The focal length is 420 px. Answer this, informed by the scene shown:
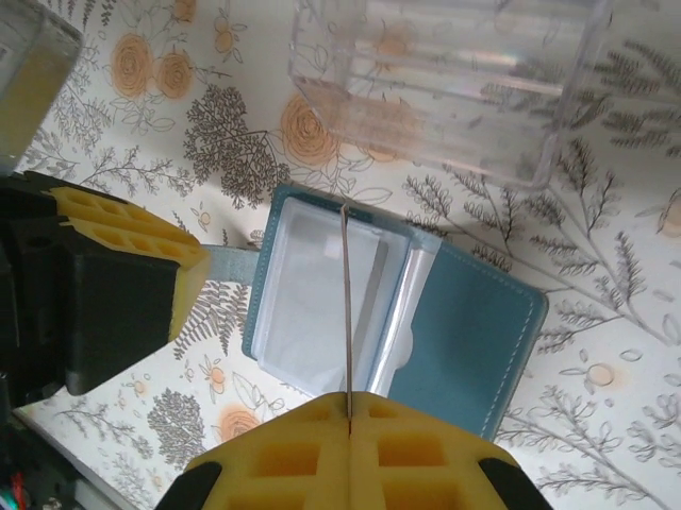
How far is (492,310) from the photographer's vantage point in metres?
0.154

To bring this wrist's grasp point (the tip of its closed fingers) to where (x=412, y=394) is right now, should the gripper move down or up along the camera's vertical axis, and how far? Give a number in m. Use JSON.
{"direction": "down", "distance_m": 0.025}

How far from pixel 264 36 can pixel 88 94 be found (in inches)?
6.13

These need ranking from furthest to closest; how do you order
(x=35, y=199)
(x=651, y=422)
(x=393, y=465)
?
(x=651, y=422) → (x=35, y=199) → (x=393, y=465)

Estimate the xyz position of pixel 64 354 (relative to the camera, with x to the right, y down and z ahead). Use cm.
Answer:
(-9.2, 3.3, 13.5)

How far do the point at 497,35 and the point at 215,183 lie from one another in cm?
16.7

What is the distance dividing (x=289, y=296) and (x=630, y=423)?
160 millimetres

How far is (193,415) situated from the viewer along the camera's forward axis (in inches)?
11.04

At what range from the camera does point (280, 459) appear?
72 mm

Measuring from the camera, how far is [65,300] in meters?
0.127

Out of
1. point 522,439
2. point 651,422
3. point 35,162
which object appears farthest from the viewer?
point 35,162

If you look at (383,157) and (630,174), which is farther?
(383,157)

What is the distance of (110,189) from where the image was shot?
0.961 feet

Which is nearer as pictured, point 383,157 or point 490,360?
point 490,360

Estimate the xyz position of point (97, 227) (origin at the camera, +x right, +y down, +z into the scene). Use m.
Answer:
(-0.086, -0.009, 0.143)

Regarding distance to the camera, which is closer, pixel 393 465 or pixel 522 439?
pixel 393 465

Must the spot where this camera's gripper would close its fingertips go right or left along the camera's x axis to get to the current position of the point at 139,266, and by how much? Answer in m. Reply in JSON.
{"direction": "left", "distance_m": 0.069}

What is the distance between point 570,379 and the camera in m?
0.172

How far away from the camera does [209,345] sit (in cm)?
26.6

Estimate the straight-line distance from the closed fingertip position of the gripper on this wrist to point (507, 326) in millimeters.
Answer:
80

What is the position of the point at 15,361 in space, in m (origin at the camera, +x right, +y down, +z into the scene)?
(-0.099, 0.032, 0.124)

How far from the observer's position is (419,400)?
177mm

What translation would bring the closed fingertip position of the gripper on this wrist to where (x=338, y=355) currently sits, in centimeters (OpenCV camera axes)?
(-0.4, 1.5, 11.6)

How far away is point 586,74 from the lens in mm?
158

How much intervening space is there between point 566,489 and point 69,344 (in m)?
0.204

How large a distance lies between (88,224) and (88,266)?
0.085 feet

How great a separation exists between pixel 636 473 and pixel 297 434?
0.167 metres
